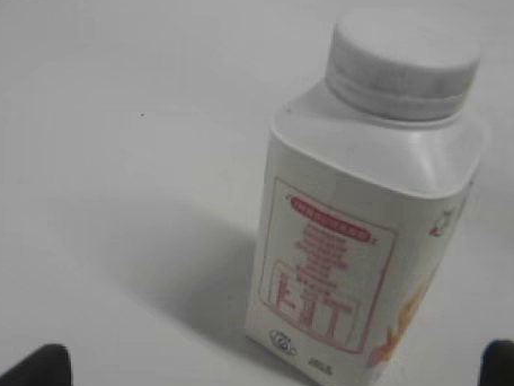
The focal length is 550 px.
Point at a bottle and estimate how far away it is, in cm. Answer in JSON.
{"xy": [360, 261], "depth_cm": 15.9}
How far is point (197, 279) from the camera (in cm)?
22.9
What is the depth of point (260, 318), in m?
0.20
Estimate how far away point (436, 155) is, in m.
0.14
